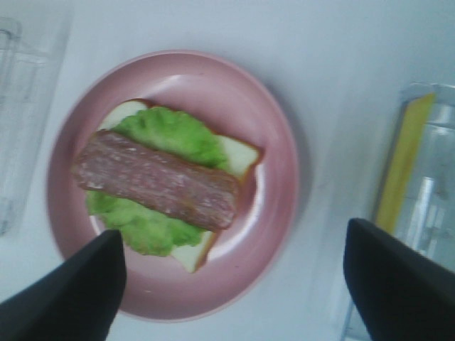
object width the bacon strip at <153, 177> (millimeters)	46
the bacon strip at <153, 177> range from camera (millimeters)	278
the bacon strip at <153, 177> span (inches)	5.3
